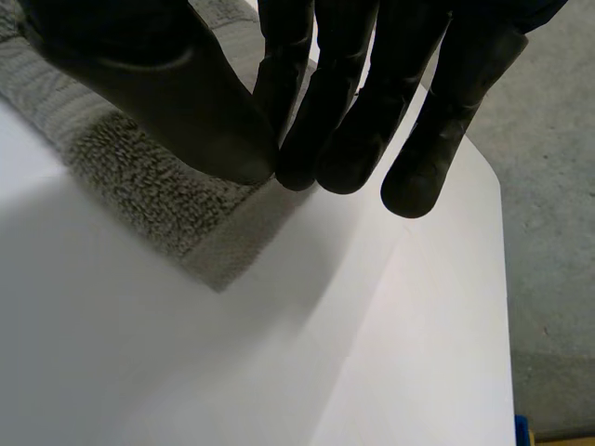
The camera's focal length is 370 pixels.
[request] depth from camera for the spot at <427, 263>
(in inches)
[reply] Around 10.1 in
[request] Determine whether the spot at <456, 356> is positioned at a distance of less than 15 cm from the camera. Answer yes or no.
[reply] No
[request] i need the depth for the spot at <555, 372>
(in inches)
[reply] Around 27.7 in
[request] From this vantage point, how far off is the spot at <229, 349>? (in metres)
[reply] Around 0.133 m
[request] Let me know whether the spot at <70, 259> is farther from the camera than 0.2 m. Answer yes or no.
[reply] No
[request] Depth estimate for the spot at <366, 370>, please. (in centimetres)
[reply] Around 17.3 cm
